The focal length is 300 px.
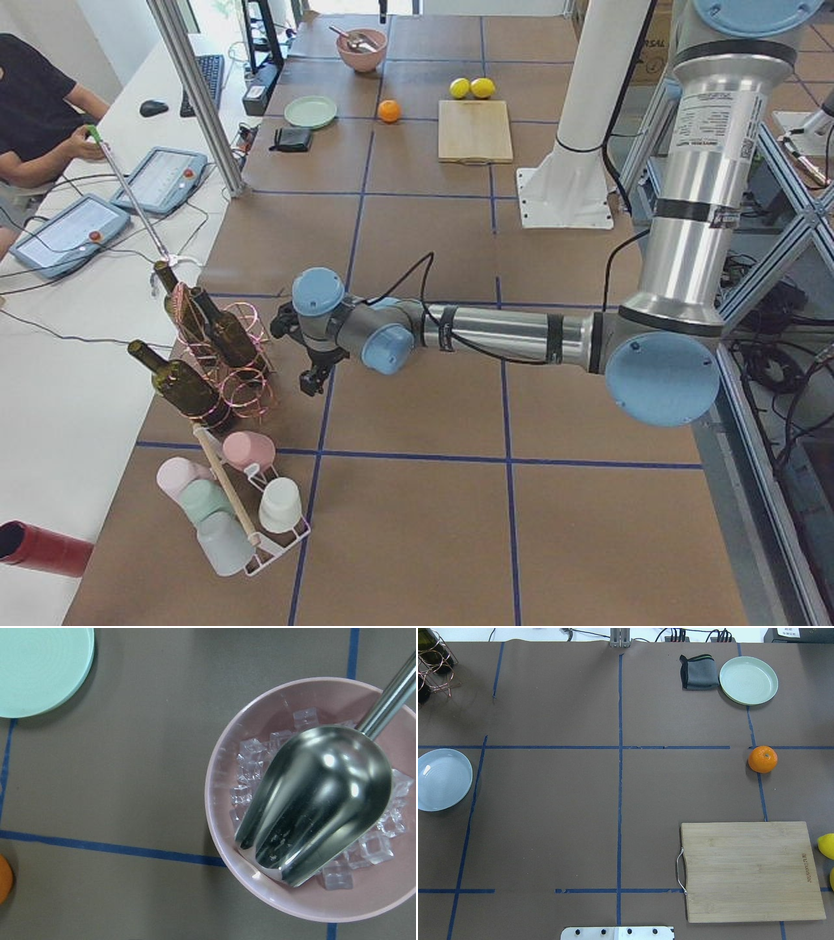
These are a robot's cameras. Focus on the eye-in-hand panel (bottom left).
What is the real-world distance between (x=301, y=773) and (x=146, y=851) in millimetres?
199

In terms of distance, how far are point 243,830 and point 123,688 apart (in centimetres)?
23.1

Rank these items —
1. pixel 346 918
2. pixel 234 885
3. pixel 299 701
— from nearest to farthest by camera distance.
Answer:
pixel 346 918, pixel 299 701, pixel 234 885

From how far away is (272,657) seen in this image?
35.9cm

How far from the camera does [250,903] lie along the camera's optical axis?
0.337 meters

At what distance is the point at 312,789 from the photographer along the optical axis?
259 millimetres

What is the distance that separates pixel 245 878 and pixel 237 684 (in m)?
0.225

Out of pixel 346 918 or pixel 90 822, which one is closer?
pixel 346 918

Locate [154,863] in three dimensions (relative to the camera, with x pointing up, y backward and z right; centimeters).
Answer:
(-9.3, -34.8, -6.3)

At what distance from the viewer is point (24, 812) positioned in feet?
1.195

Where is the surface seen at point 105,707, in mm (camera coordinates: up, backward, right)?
(93, -369, -127)

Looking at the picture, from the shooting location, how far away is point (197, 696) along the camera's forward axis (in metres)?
0.362

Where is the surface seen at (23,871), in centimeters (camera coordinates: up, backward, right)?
(-10.6, -35.8, -22.1)

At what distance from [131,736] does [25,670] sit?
16.2cm

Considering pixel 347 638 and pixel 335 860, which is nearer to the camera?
pixel 335 860

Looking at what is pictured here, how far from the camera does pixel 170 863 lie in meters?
0.347

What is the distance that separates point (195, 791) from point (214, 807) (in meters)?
0.089

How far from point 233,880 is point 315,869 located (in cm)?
10.8

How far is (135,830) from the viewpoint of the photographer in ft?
1.158

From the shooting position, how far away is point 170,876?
34.5 centimetres

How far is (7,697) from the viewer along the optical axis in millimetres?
374

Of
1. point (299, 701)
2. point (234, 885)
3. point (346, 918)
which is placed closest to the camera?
point (346, 918)

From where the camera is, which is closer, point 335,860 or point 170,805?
point 335,860
